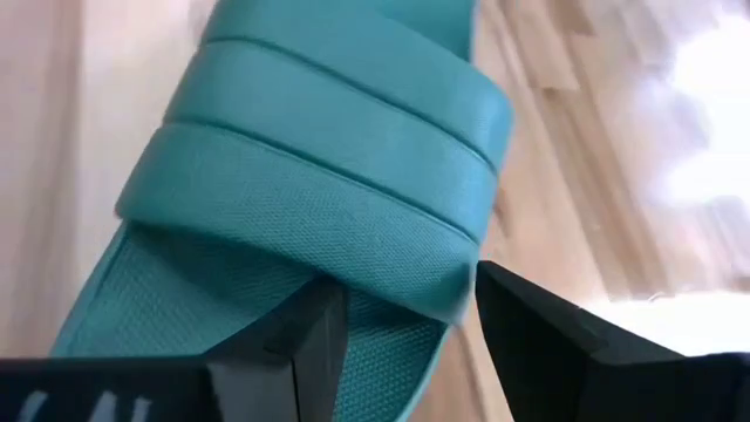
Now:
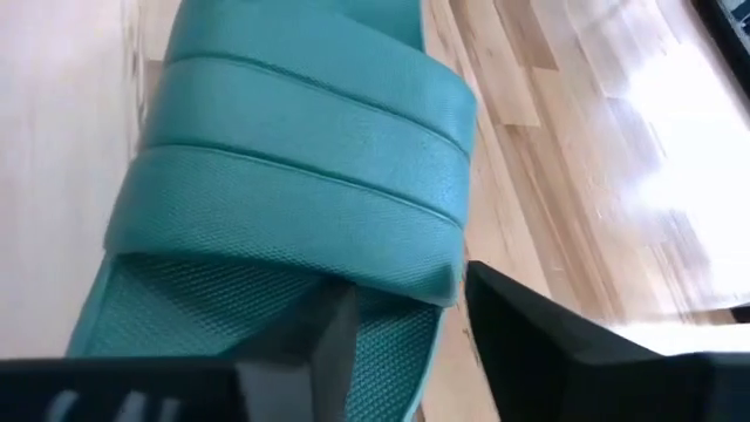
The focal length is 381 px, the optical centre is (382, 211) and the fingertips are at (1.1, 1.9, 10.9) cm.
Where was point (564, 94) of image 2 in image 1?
[603, 60]
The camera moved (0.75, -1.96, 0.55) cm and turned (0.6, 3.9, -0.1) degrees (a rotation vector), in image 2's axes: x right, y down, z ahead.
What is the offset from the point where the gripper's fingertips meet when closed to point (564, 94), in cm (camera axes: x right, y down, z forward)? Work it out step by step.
In image 1: (603, 60)
Lens distortion: small
Without the rotation = (603, 60) rotated by (-0.6, -3.9, 0.1) degrees = (569, 70)
Disparity in y = 70 - 94 = -24 px
Pixels from centre = 70 - 211 = -141 px
Depth = (focal length * move down - pixels from centre * move ahead) / disparity = (381 * (-1.96) - (-141) * 0.55) / (-24) = (-746.76 - (-77.55)) / (-24) = -669.21 / (-24) = 27.9 cm
Right of the camera = (x - centre x) * depth / focal length = (564 - 382) * 27.9 / 381 = 13.3 cm
Down from the camera = (y - centre y) * depth / focal length = (94 - 211) * 27.9 / 381 = -8.6 cm
From the fingertips = (right, down, depth) - fingertips = (13.3, -8.6, 27.9) - (1.1, 1.9, 10.9) = (12.2, -10.5, 17.0) cm
Would closing now pinch that exact spot? no
